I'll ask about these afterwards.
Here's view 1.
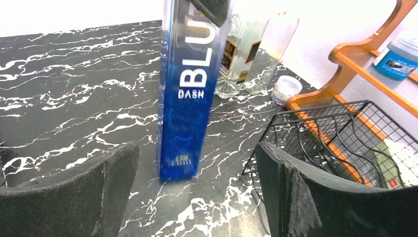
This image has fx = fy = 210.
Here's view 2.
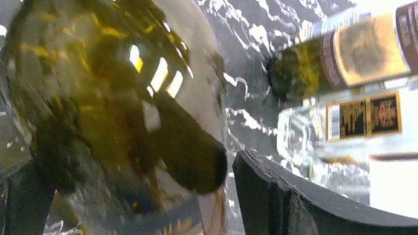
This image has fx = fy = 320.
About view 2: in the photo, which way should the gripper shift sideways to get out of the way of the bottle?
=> left
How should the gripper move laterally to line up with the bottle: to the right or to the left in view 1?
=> right
